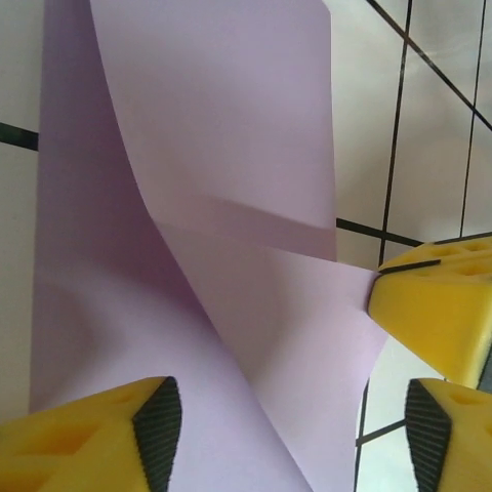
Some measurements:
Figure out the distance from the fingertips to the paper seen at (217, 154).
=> 73 millimetres from the fingertips.
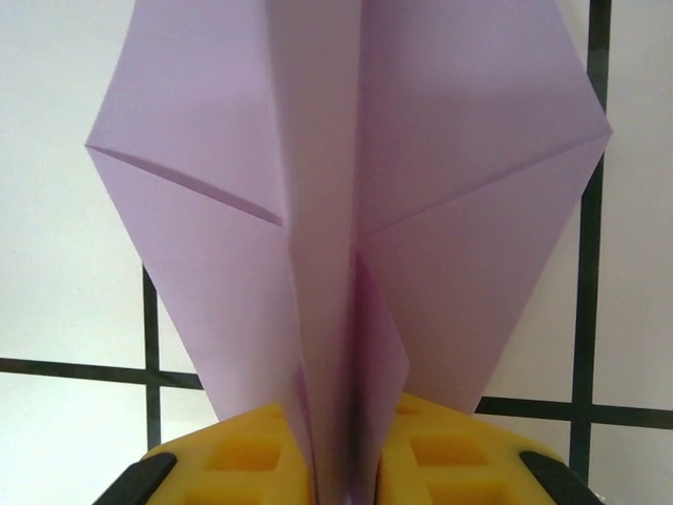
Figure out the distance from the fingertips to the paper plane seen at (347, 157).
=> 56 millimetres from the fingertips.
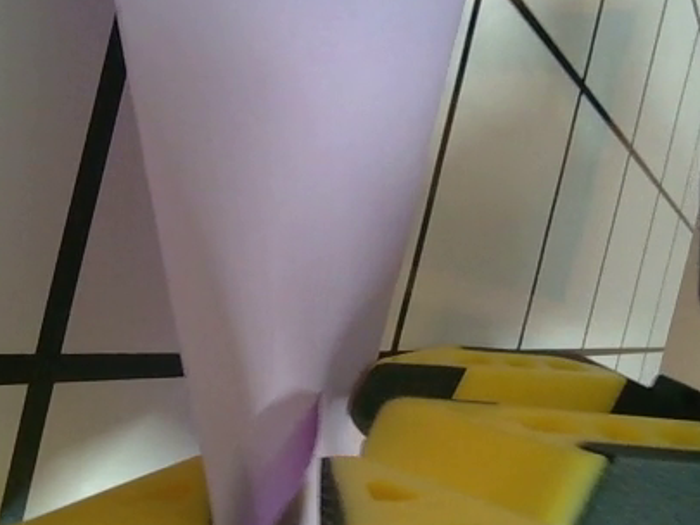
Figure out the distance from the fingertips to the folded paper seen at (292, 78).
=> 63 millimetres from the fingertips.
